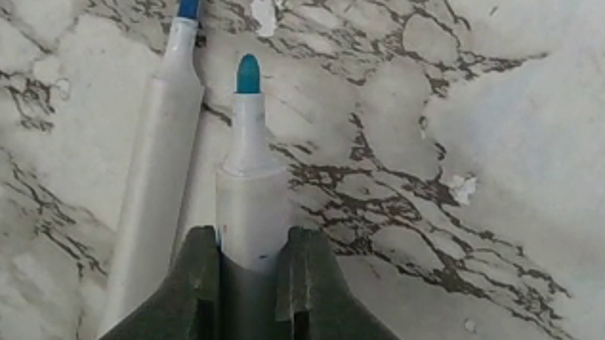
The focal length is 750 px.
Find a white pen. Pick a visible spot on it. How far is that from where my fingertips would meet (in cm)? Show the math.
Where the fingertips would meet: pixel (261, 243), depth ≈ 14.9 cm
White pen: pixel (163, 151), depth ≈ 16.3 cm
Ahead = object depth - fingertip depth = 16.3 - 14.9 = 1.4 cm
Right of the fingertips ≈ -2.2 cm
Down from the fingertips ≈ -1.8 cm
Total distance = √(ahead² + right² + down²) = √(1.4² + (-2.2)² + (-1.8)²) = 3.2 cm
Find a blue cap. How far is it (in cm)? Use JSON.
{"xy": [247, 71], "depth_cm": 15.0}
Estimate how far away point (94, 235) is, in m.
0.175
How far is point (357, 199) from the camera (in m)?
0.161
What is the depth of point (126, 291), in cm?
16.9
